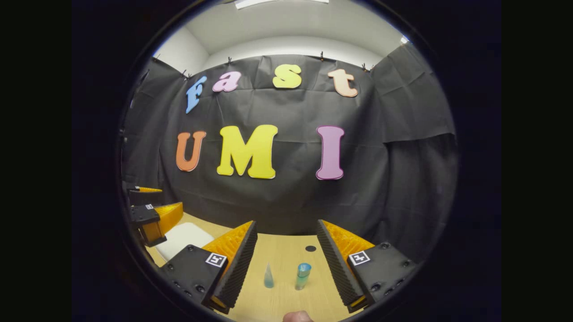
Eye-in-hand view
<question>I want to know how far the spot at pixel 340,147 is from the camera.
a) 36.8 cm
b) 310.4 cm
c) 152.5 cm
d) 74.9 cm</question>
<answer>d</answer>
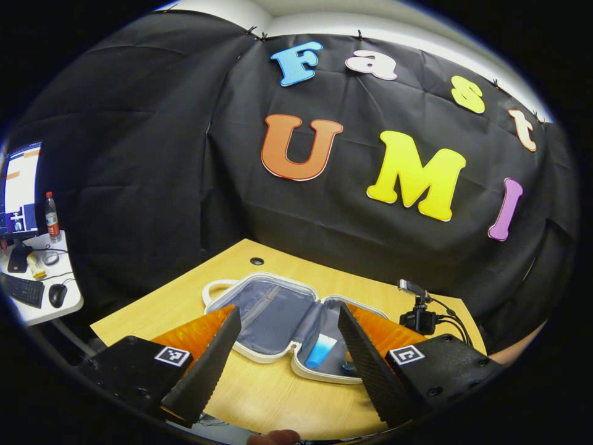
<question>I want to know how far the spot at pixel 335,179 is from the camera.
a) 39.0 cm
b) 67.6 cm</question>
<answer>b</answer>
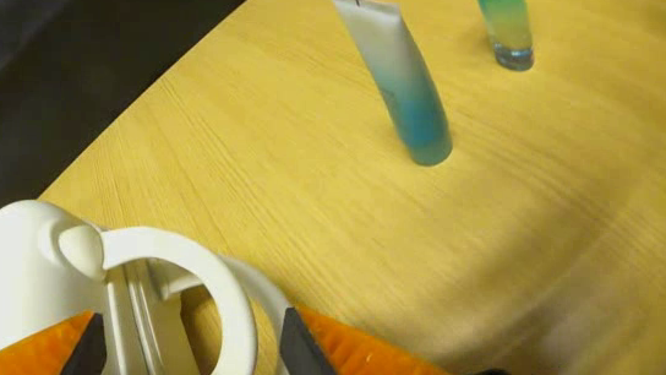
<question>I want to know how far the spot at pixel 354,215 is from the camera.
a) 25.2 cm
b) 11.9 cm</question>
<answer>a</answer>
